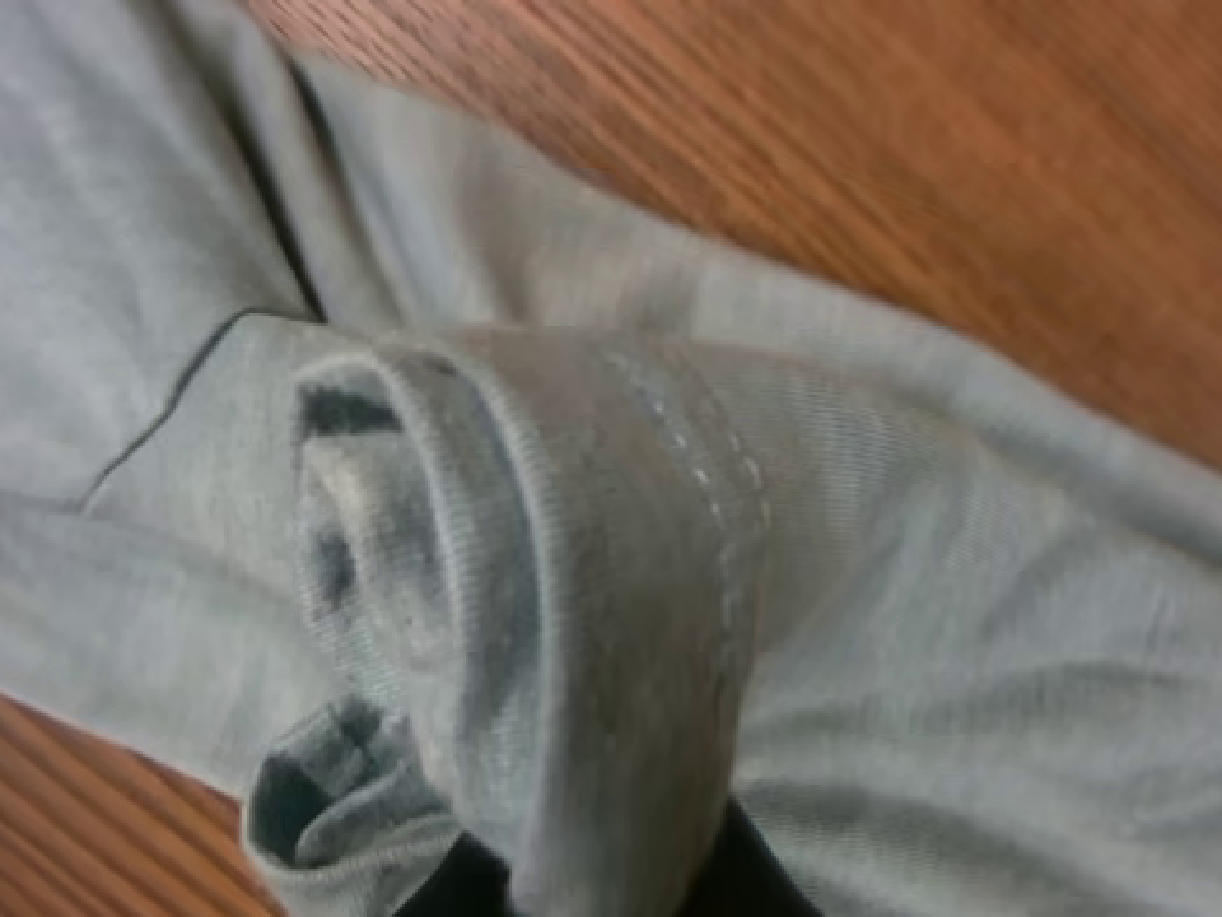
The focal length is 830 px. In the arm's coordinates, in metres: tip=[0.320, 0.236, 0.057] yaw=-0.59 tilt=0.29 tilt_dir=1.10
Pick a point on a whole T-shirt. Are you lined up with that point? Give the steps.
Whole T-shirt: pixel (235, 526)
Spot straight below the gripper: (621, 593)
Gap right in the image ≈ -0.073 m
Gap up in the image ≈ 0.012 m
Image right, in the arm's axes = (cos(yaw), sin(yaw)) = (cos(-0.59), sin(-0.59)) = (0.831, -0.556)
Image up, in the arm's axes = (-sin(yaw), cos(yaw)) = (0.556, 0.831)
Move = gap right × image right + gap up × image up = -0.073 × (0.831, -0.556) + 0.012 × (0.556, 0.831) = (-0.054, 0.051) m
Goal = tip + move = (0.320, 0.236) + (-0.054, 0.051) = (0.266, 0.287) m
Length of the move = √((-0.054)² + 0.051²) = 0.074 m
Lined up (within 0.02 m)? 0.074 ≥ 0.02, so no
